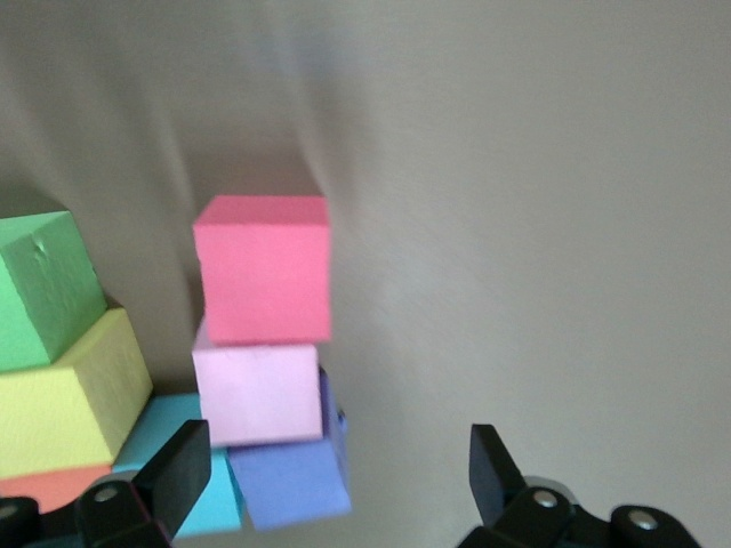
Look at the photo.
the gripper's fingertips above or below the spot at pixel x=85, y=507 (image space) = Above.
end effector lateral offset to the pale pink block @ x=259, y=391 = 44 mm left.
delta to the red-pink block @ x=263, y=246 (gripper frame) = 36 mm left, 74 mm up, 36 mm forward.
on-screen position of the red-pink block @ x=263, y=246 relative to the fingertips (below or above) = Above.
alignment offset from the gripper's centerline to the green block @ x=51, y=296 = 144 mm left, 49 mm up.
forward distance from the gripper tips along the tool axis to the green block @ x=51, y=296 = 54 mm.
